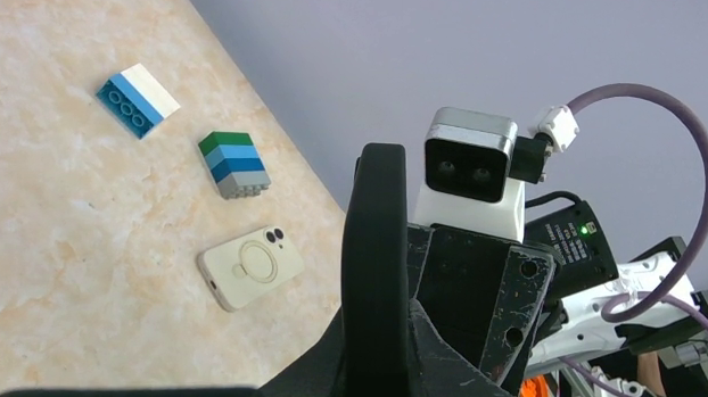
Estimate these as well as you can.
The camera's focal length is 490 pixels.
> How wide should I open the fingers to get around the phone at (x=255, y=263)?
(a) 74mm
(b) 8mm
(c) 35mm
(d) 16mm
(a)
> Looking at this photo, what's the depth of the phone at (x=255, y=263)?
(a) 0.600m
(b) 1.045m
(a)
